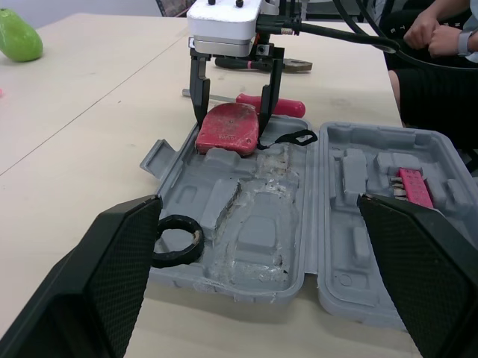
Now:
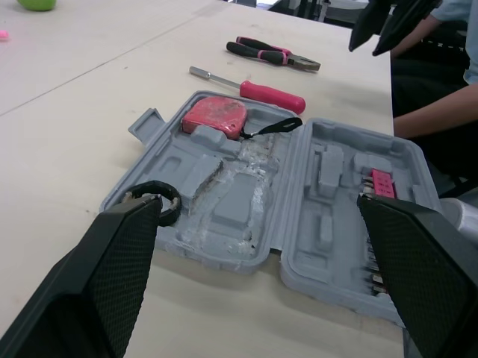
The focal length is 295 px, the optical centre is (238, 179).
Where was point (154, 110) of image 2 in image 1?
[163, 141]
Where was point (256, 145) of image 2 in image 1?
[272, 160]
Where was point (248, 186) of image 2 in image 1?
[270, 206]
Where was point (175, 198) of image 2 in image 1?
[197, 231]
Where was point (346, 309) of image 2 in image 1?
[399, 330]
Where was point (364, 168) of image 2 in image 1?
[390, 169]
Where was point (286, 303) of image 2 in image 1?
[331, 331]
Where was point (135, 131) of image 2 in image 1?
[147, 166]
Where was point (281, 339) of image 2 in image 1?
out of view
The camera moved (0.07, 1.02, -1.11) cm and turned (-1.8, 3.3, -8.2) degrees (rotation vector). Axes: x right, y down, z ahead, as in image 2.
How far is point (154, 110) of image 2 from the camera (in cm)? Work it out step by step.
Match in image 1: (163, 141)
Lens distortion: small
Corrected for the turn = (163, 141) rotated by (1.8, -3.3, 8.2) degrees = (151, 119)
Disparity in y = 119 − 110 = 9 px, too small to triangulate
Depth ≈ 26.6 cm
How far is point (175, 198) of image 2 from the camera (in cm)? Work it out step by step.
Match in image 1: (197, 231)
Lens distortion: small
Corrected for the turn = (197, 231) rotated by (1.8, -3.3, 8.2) degrees = (173, 214)
Disparity in y = 214 − 198 = 16 px
Pixels from centre = 214 − 179 = 35 px
Depth = (focal length × move down − pixels from centre × move ahead) ÷ disparity = (295 × 1.02 − 35 × (-1.11)) ÷ 16 = (300.9 − (-38.85)) ÷ 16 = 339.75 ÷ 16 = 21.2 cm
